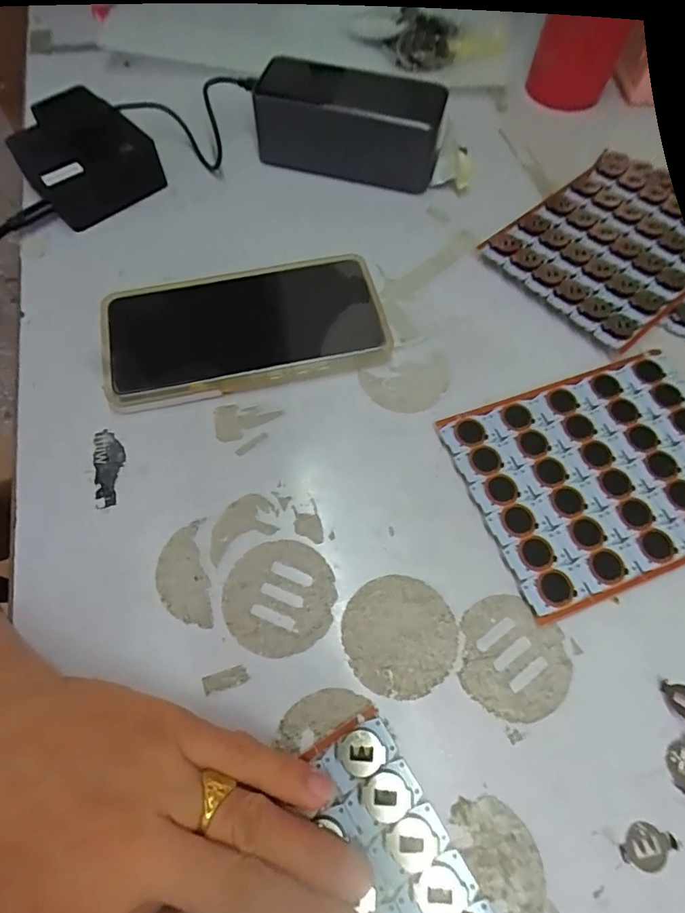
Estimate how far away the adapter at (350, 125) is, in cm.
36.3
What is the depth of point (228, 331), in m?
0.29
